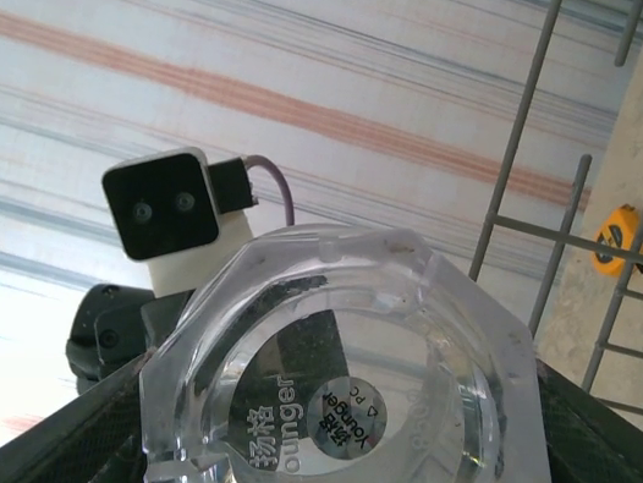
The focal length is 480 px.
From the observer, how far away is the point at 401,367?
88 millimetres

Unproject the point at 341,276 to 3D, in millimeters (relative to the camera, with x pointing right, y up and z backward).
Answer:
(4, -6, -89)

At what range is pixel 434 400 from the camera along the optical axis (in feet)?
0.280

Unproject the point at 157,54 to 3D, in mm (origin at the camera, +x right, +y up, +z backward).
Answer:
(-209, 238, -606)

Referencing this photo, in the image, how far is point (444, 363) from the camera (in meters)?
0.085

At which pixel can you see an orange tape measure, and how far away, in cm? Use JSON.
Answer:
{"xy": [621, 237], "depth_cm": 45.9}

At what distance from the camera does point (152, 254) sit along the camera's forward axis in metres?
0.207

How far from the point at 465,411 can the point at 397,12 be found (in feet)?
1.985

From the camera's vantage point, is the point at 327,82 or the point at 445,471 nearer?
the point at 445,471

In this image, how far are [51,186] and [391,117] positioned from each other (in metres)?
0.455

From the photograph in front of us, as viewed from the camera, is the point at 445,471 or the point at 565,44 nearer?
the point at 445,471

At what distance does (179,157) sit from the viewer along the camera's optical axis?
19.8 cm

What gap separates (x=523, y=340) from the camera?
0.266ft

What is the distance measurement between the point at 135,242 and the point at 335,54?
47.6 cm

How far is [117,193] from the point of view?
197 mm

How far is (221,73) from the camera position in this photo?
2.002 feet

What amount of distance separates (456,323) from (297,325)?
28 mm

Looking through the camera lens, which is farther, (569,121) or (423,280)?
(569,121)
